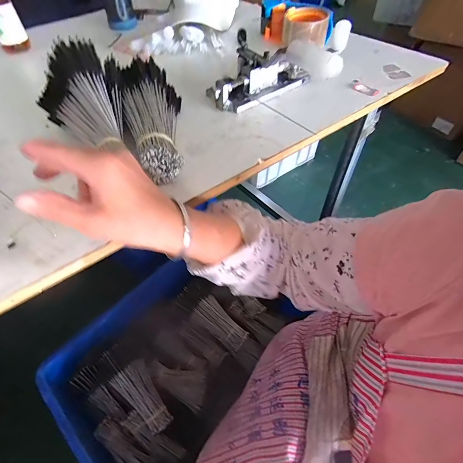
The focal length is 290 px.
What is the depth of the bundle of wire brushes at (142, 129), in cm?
37.7
